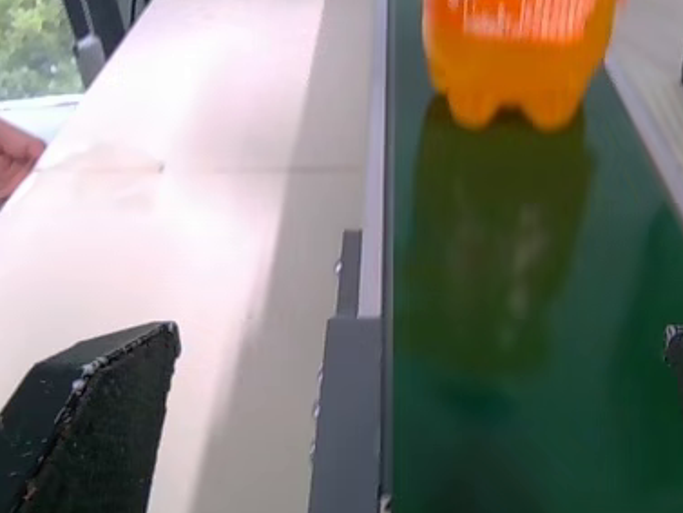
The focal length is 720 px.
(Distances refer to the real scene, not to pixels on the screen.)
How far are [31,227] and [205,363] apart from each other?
12.4 centimetres

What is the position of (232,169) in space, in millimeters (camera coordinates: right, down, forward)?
(-52, -42, 351)

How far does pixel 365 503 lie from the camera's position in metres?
0.126

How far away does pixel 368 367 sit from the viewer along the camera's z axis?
0.152 m

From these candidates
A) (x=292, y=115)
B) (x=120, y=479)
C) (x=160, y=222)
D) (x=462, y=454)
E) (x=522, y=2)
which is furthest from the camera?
(x=292, y=115)

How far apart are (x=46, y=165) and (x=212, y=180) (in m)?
0.091

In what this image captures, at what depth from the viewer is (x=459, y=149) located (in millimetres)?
219

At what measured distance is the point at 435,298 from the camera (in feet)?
0.554

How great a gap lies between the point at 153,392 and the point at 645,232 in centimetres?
14.1

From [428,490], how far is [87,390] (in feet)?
0.247

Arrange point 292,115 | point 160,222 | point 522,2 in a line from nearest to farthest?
point 522,2 → point 160,222 → point 292,115

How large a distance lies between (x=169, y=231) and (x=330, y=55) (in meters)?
0.190

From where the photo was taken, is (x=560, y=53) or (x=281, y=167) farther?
(x=281, y=167)

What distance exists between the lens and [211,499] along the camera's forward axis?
0.685 feet

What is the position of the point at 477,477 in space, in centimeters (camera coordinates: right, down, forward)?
(2.5, 4.1, 13.0)

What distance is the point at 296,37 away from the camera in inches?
18.52

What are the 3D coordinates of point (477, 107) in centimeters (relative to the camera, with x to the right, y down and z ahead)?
(4.3, -4.7, 23.0)

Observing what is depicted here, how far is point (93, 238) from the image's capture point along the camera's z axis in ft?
1.019

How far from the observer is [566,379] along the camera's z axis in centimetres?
14.8

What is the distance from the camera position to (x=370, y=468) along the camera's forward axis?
0.132 m

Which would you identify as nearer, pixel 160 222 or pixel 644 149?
pixel 644 149

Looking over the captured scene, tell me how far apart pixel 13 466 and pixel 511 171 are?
171mm

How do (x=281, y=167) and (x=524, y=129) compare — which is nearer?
(x=524, y=129)
